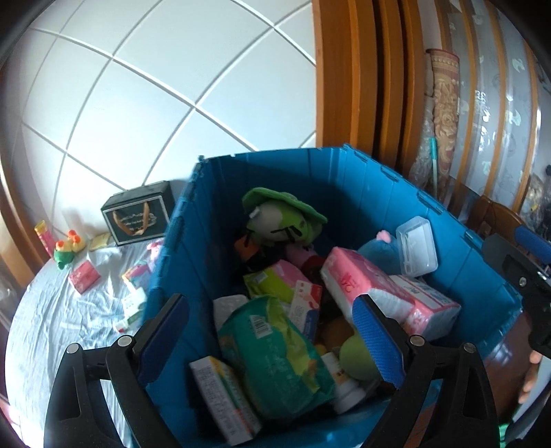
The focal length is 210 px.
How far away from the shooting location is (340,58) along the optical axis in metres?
0.496

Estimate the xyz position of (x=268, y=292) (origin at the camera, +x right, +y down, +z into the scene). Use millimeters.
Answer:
(-5, 95, 344)

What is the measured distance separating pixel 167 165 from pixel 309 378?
2.556ft

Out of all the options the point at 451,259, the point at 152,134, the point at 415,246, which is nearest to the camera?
the point at 451,259

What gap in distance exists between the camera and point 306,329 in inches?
9.58

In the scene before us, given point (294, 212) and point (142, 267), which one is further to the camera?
point (142, 267)

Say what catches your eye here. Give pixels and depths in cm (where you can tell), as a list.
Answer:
- pink tube (45,234)
- green-and-yellow duck toy (69,246)
- blue crate (344,193): 54.1 cm
- clear plastic box (417,246)
- pink packet (84,276)
- black gift box (138,213): 63.3 cm

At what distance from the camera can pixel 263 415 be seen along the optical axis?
165mm

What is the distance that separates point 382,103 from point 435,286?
69.0cm

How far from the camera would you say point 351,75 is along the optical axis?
0.538m

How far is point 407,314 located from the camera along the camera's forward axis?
202mm

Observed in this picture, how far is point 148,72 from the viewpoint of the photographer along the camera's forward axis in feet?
1.535

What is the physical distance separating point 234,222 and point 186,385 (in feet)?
1.579

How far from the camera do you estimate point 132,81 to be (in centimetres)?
46.6

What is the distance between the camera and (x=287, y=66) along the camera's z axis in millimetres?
578

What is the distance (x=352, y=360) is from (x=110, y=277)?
718 millimetres

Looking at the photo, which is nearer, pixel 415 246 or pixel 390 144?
pixel 415 246

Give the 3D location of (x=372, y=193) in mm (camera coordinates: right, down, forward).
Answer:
(219, -92, 422)
